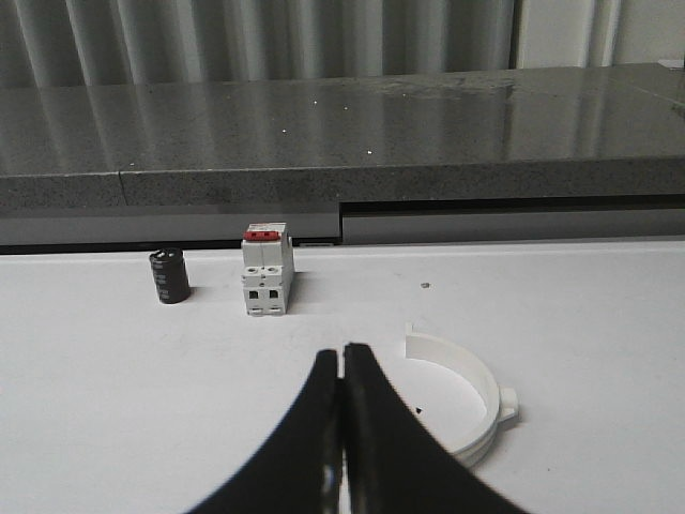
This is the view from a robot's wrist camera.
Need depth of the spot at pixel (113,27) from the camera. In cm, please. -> 107.7 centimetres
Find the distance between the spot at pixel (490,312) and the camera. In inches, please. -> 18.2 inches
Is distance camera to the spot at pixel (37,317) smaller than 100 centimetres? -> yes
